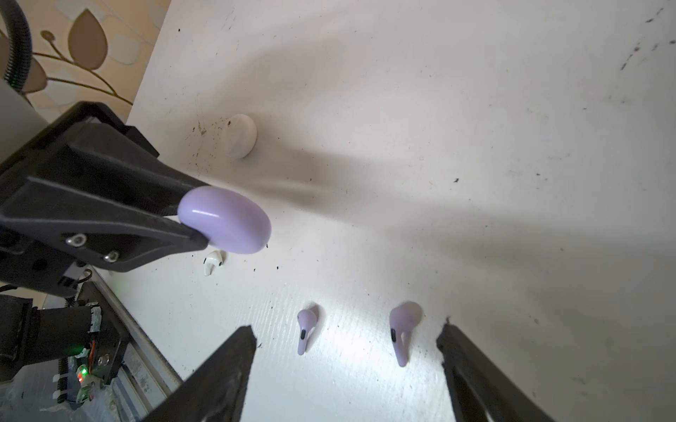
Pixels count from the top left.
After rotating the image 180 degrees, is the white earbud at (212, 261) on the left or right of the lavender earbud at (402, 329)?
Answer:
Right.
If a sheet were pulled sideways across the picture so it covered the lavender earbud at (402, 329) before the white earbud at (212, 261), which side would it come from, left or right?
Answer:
Right.
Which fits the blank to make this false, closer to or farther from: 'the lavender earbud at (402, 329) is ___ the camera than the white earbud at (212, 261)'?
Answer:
Farther from.
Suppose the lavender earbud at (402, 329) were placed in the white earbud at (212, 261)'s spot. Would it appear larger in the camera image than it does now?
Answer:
No.
